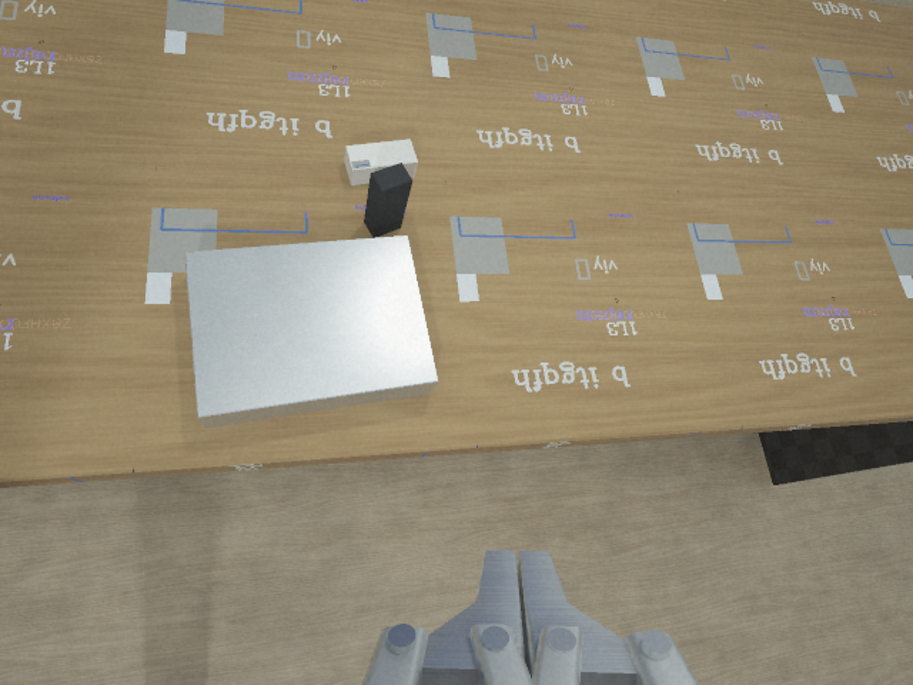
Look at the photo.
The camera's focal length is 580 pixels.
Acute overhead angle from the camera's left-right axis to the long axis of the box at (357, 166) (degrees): 18
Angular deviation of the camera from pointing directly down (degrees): 24
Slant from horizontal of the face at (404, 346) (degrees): 0
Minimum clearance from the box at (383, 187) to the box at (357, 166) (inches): 1.2
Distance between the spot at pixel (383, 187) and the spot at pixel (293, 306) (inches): 4.3
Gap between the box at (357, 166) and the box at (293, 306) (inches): 2.8
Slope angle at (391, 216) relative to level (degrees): 90
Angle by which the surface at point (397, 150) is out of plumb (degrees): 90
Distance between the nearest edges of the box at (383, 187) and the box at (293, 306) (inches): 0.7
